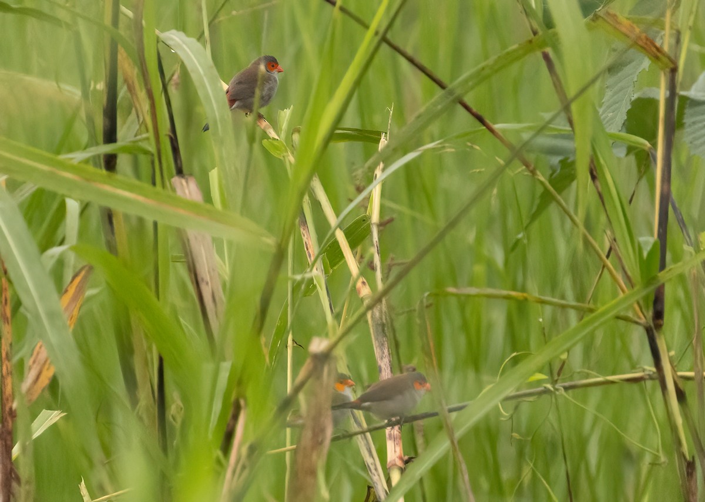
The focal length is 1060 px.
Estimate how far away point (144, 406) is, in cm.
101.9
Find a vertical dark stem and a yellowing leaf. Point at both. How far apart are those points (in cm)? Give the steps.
Vertical dark stem: at (665, 199), depth ≈ 96.4 cm
Yellowing leaf: at (40, 354), depth ≈ 97.6 cm
Gap across the image ≈ 58.9 cm
Depth gap = 97.6 - 96.4 = 1.2 cm
Distance = sqrt(gap across the image^2 + depth gap^2) = sqrt(58.9^2 + 1.2^2) = 58.9 cm
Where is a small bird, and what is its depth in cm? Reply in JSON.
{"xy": [390, 396], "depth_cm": 108.9}
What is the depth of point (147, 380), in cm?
102.2
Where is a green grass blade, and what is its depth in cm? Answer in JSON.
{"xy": [210, 104], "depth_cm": 88.7}
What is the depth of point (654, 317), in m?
0.952
